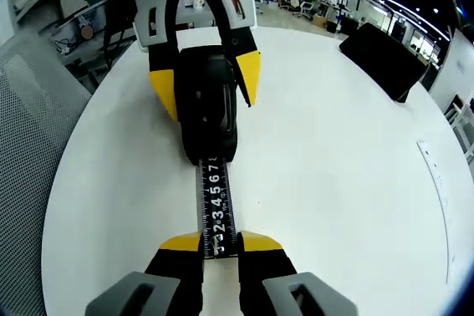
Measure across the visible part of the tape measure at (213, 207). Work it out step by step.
Actual size ≈ 2.4 cm
Edges: (200, 209), (232, 206)
Size in pixels = √((232 - 200)² + (209 - 206)²) = 32 px
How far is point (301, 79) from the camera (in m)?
0.24
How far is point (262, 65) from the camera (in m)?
0.26
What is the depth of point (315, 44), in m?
0.35
